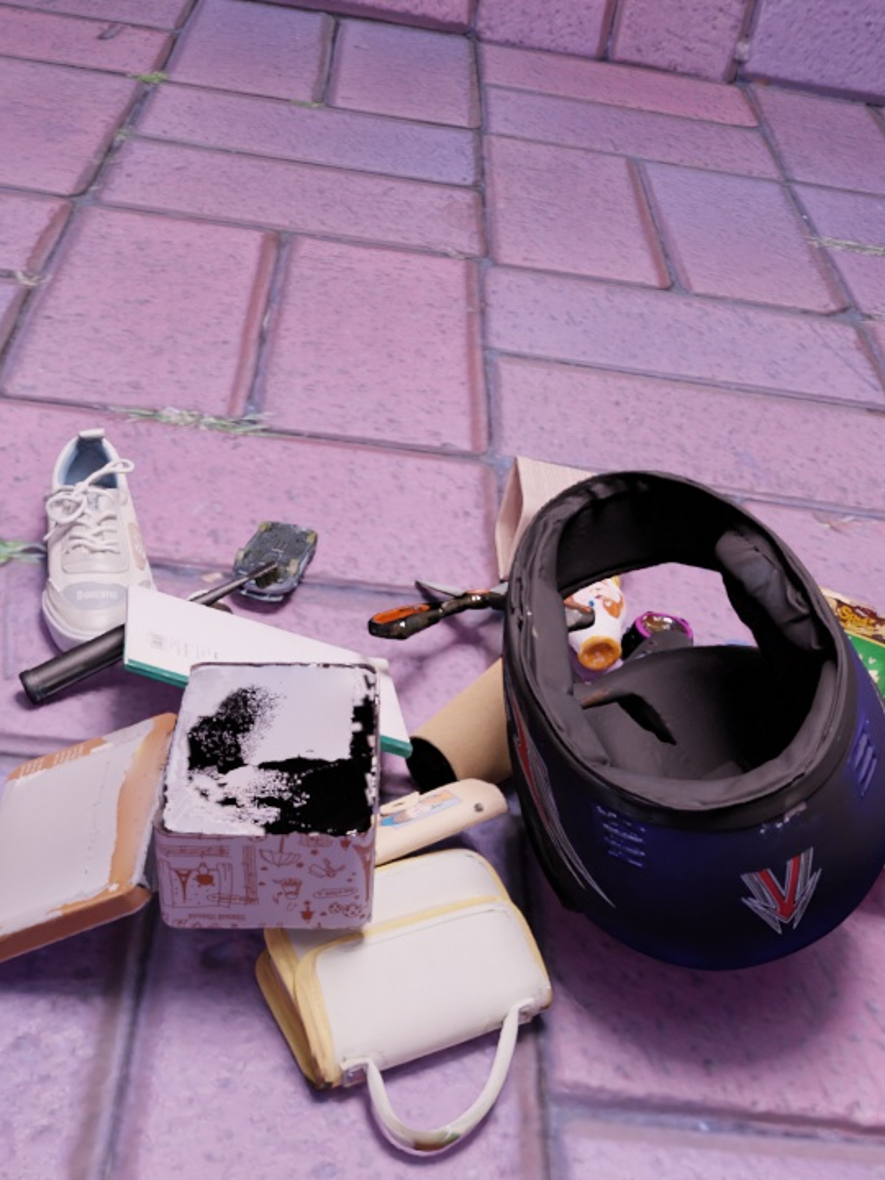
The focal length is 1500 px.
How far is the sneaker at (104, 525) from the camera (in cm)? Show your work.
Edges: (92, 428), (92, 639)
Actual size across the view ≈ 17.1 cm
Size in pixels = 639 − 428 = 211 px
Distance = focal length × actual size ÷ size in pixels = 1500 × 17.1 ÷ 211 = 121.6 cm
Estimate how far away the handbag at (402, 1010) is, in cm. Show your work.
Edges: (375, 869), (501, 1091)
Actual size across the view ≈ 15.5 cm
Size in pixels = √((501 − 375)² + (1091 − 869)²) = 255 px
Distance = focal length × actual size ÷ size in pixels = 1500 × 15.5 ÷ 255 = 91.2 cm
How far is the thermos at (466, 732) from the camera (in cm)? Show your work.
Edges: (499, 659), (499, 785)
Actual size across the view ≈ 9.3 cm
Size in pixels = 785 − 659 = 126 px
Distance = focal length × actual size ÷ size in pixels = 1500 × 9.3 ÷ 126 = 110.7 cm
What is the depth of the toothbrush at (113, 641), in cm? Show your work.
Edges: (24, 690), (281, 567)
Actual size across the view ≈ 21.7 cm
Size in pixels = √((281 − 24)² + (690 − 567)²) = 285 px
Distance = focal length × actual size ÷ size in pixels = 1500 × 21.7 ÷ 285 = 114.2 cm
